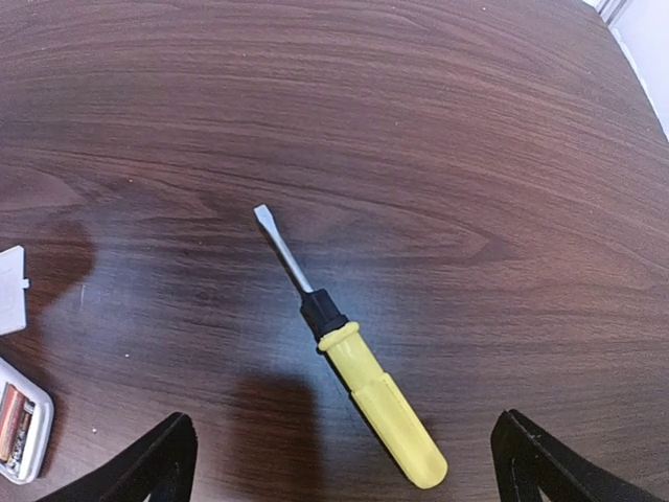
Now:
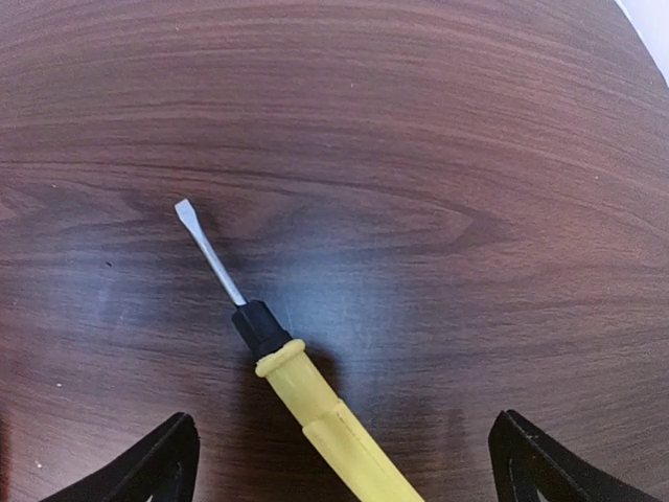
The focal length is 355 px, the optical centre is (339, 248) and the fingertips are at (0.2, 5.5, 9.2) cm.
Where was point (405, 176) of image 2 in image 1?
[437, 202]
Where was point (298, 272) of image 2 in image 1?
[352, 271]
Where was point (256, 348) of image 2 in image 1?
[322, 326]
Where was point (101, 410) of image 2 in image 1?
[168, 378]
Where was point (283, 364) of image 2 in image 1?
[344, 339]
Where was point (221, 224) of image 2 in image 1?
[290, 228]
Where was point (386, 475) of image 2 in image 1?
[416, 431]
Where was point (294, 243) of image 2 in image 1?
[349, 248]
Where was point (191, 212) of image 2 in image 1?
[269, 216]
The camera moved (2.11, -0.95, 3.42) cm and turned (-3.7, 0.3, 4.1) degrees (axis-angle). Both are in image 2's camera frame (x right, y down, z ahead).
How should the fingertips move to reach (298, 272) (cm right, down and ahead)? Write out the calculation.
Match in image 1: (352, 271)
Lens distortion: small
Without the rotation = (352, 271) rotated by (3.7, -0.3, -4.1) degrees = (351, 247)
Parallax in x = 351 − 298 = 53 px
Pixels from centre = 351 − 339 = 12 px
Depth = (focal length × move right − pixels from centre × move ahead) / parallax = (355 × 2.11 − 12 × 3.42) / 53 = (749.05 − 41.04) / 53 = 708.01 / 53 = 13.4 cm
Right of the camera = (x − centre x) × depth / focal length = (298 − 339) × 13.4 / 355 = -1.5 cm
Down from the camera = (y − centre y) × depth / focal length = (272 − 248) × 13.4 / 355 = 0.9 cm
From the fingertips = (right, down, depth) − fingertips = (-1.5, 0.9, 13.4) − (0.2, 5.5, 9.2) = (-1.7, -4.6, 4.2) cm
Is that point where the fingertips would close? no
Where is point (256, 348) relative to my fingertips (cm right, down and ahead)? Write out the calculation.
Match in image 1: (322, 326)
Lens distortion: small
Without the rotation = (322, 326) rotated by (3.7, -0.3, -4.1) degrees = (325, 303)
Parallax in x = 325 − 256 = 69 px
Pixels from centre = 325 − 339 = -14 px
Depth = (focal length × move right − pixels from centre × move ahead) / parallax = (355 × 2.11 − (-14) × 3.42) / 69 = (749.05 − (-47.88)) / 69 = 796.93 / 69 = 11.5 cm
Right of the camera ≈ -2.8 cm
Down from the camera ≈ 3.4 cm
From the fingertips = (right, down, depth) − fingertips = (-2.8, 3.4, 11.5) − (0.2, 5.5, 9.2) = (-3.0, -2.1, 2.3) cm
Is that point where the fingertips would close? no
